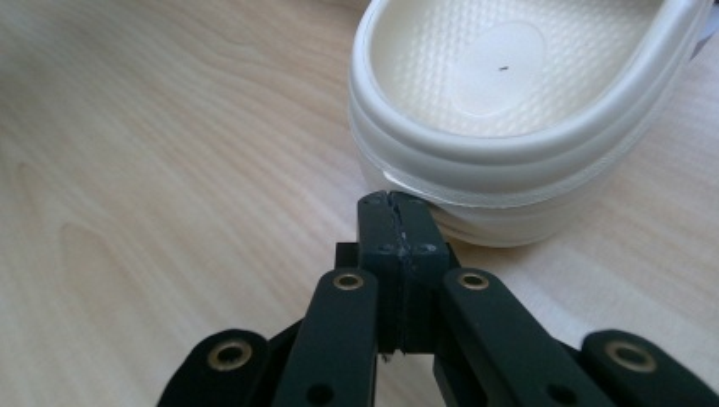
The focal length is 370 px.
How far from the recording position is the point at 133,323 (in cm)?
14.8

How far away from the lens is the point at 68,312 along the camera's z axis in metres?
0.16

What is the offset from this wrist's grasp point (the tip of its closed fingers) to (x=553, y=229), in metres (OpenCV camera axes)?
(0.059, 0.003, 0.015)

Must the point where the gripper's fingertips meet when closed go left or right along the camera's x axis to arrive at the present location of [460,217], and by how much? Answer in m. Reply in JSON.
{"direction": "right", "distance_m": 0.018}

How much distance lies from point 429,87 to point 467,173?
0.03m

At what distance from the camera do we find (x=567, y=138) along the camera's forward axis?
0.263 feet

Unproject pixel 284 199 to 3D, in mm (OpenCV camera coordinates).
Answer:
(-32, -2, 158)

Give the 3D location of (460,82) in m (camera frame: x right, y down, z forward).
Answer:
(0.029, -0.035, 0.105)

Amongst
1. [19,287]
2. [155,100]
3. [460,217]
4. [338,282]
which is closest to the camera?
[338,282]

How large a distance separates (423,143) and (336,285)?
0.04m

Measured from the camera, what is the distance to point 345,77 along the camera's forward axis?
0.593ft

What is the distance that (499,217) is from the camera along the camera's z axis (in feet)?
0.31

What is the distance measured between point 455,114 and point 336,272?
56mm

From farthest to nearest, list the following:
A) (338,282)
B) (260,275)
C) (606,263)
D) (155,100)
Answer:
(155,100)
(260,275)
(606,263)
(338,282)

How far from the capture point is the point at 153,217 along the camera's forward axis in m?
0.17

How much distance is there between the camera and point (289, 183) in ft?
0.53

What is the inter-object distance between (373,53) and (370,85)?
1.2cm

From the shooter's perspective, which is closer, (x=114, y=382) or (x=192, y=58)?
(x=114, y=382)

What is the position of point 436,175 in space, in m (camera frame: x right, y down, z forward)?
(0.019, -0.007, 0.092)

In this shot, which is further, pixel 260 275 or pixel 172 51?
pixel 172 51

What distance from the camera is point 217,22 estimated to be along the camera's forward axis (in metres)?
0.22

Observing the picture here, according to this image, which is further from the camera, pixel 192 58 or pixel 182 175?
pixel 192 58

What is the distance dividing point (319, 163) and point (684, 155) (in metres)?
0.14

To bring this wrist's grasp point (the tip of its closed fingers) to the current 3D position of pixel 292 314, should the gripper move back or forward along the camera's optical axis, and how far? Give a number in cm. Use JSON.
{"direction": "forward", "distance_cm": 2.5}

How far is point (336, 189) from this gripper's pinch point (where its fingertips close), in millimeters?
49

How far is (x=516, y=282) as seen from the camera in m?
0.13

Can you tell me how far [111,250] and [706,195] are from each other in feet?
0.78
